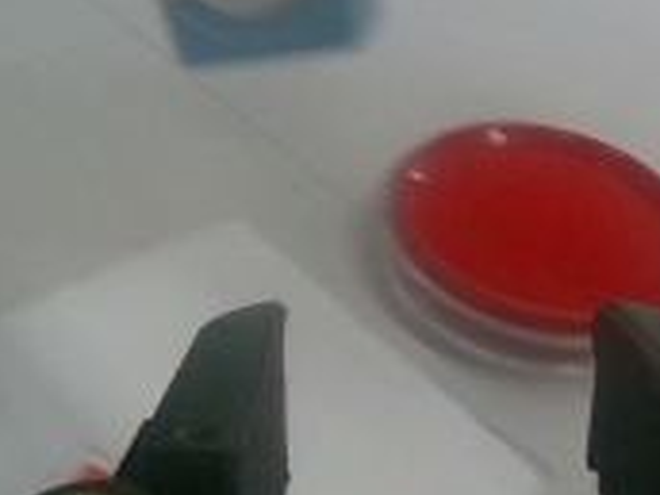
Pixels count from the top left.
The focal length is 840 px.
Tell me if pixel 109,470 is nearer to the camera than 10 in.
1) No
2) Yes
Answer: 2)
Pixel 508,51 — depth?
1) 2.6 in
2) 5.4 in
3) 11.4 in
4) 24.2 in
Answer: 3)
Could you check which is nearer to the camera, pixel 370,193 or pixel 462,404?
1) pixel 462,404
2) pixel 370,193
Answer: 1)
